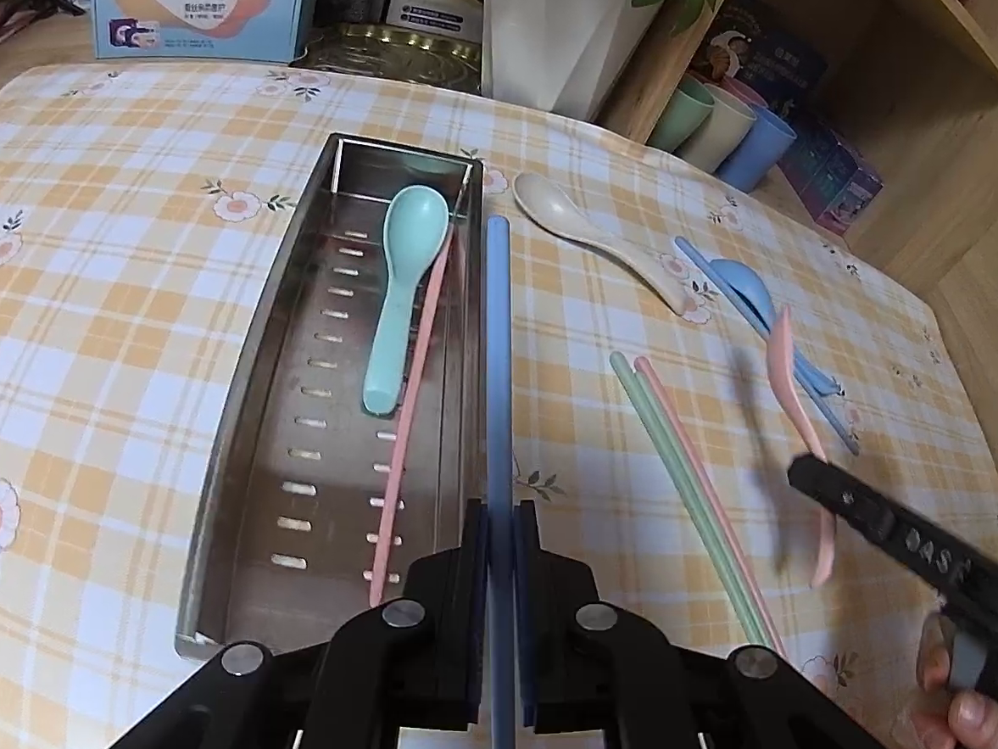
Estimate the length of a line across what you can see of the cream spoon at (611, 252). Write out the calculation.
Real span: about 15.7 cm
Opposite edges: (514, 181), (692, 312)
Apparent span = sqrt((692 - 514)^2 + (312 - 181)^2) = 221 px
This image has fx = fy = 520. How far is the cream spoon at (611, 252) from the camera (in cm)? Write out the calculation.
Distance from the camera = focal length * real span / apparent span = 520 * 15.7 / 221 = 36.9 cm
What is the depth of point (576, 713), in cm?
6.7
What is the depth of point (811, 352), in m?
0.384
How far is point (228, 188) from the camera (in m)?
0.288
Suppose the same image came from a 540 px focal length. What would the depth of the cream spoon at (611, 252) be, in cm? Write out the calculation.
Distance from the camera = focal length * real span / apparent span = 540 * 15.7 / 221 = 38.4 cm
